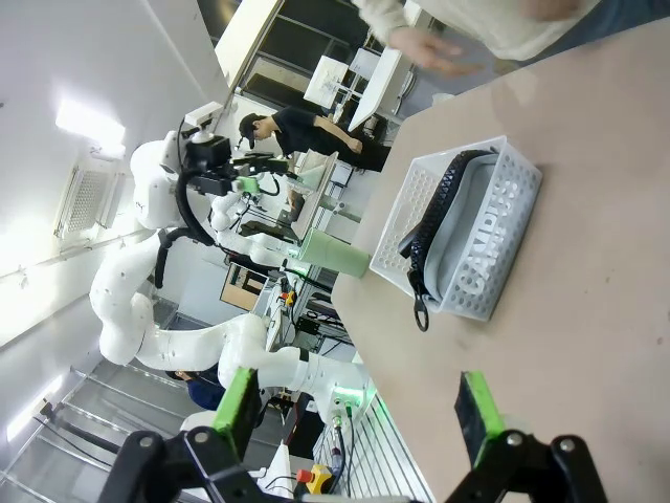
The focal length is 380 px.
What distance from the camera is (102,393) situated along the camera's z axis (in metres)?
3.53

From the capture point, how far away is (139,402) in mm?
3699

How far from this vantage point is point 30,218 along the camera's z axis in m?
2.09

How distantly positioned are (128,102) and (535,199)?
3.46 meters

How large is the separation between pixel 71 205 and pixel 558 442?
134.30 inches

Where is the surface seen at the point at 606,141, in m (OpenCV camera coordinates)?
(0.272, -0.117, 0.298)

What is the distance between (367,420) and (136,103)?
3.44m

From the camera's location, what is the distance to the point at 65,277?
9.348ft

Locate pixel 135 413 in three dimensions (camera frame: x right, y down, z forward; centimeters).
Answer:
(-222.4, 171.4, 355.5)

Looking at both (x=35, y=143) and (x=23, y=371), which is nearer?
(x=35, y=143)

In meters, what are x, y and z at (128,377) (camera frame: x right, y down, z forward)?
(-2.487, 1.423, 3.913)

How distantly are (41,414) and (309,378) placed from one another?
361.5 cm

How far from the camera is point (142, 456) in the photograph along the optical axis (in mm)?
89

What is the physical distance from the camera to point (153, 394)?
3905 millimetres

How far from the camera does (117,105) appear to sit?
105.31 inches

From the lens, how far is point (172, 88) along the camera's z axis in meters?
3.60

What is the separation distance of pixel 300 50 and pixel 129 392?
5304mm

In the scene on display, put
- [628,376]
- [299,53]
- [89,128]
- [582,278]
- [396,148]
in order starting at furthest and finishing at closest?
[299,53] > [89,128] > [396,148] > [582,278] > [628,376]

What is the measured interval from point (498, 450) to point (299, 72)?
6.18 m

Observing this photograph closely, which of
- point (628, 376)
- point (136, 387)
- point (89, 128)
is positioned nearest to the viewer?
point (628, 376)

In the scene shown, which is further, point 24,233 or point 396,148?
point 24,233

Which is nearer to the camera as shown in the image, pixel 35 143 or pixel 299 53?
pixel 35 143

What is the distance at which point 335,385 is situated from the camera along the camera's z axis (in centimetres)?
95.0
